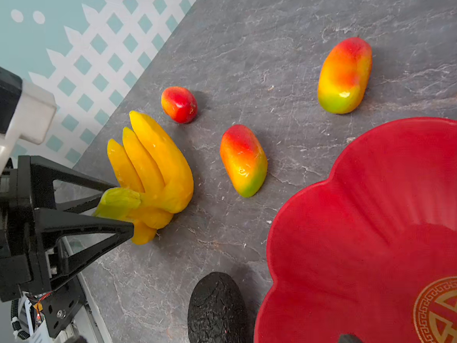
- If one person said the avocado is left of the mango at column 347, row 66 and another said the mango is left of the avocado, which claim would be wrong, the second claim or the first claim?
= the second claim
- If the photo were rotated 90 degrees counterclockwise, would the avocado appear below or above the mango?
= below
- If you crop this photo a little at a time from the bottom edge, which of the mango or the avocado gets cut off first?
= the avocado
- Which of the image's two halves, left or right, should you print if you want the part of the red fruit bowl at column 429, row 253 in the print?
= right
